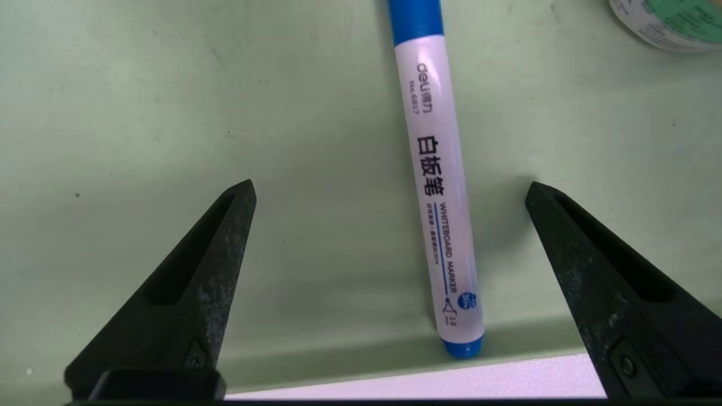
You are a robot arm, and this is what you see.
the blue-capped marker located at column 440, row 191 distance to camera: 11 centimeters
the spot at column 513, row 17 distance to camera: 12 centimeters
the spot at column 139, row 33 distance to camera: 12 centimeters
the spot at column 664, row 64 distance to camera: 12 centimeters
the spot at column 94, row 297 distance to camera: 15 centimeters
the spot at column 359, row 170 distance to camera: 13 centimeters
